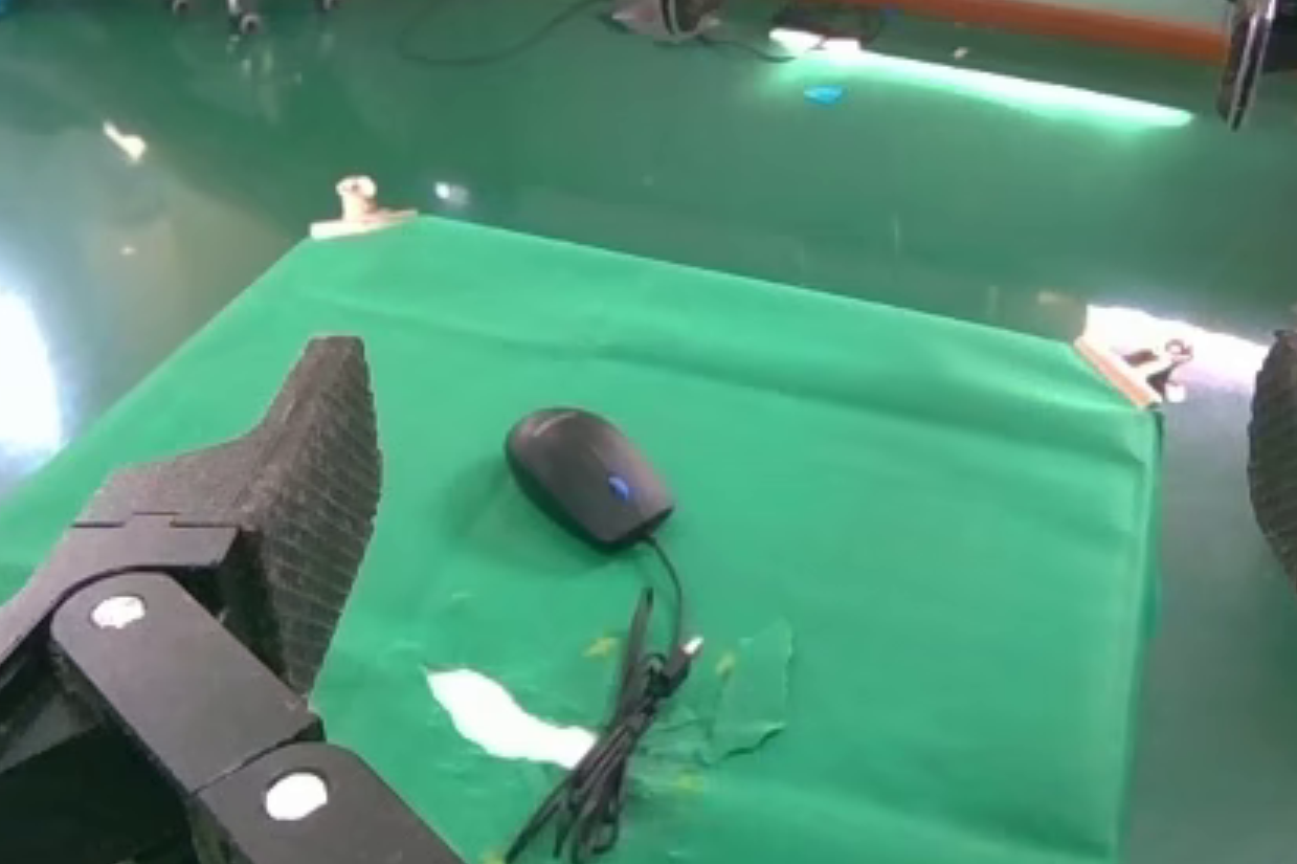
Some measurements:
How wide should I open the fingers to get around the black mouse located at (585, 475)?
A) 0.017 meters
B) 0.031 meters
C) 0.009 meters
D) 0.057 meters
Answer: D
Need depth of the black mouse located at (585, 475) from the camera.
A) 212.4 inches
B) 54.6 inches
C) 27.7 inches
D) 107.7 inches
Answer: C
